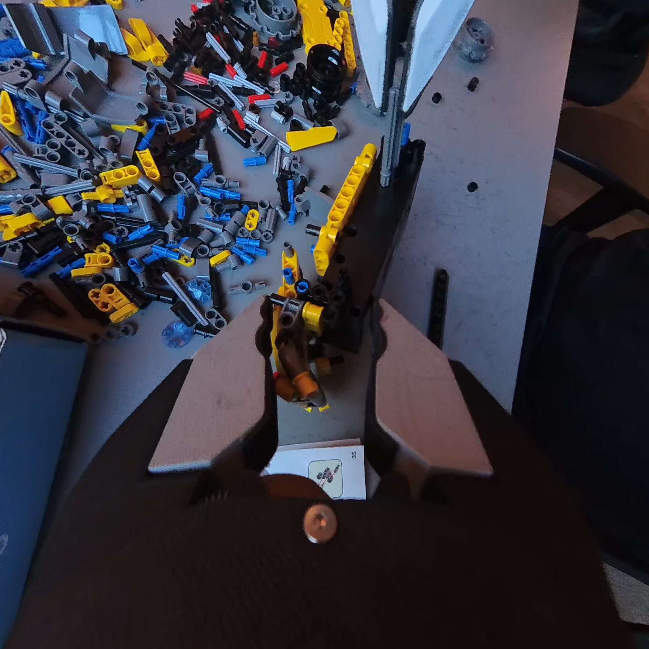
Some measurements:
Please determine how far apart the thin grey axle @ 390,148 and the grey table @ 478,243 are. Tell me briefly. Just about 151mm.
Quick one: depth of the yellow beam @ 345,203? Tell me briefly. 140mm.
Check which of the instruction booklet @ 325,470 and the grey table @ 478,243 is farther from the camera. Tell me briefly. The grey table is further away.
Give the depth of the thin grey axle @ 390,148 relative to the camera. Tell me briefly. About 130mm.
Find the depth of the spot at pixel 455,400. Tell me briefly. I'd estimate 78mm.
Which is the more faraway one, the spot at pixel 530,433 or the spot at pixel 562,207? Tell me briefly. The spot at pixel 562,207 is deeper.
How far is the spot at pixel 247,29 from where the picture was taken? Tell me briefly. 217mm from the camera.
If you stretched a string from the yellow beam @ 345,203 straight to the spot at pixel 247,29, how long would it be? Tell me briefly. 195mm or so.
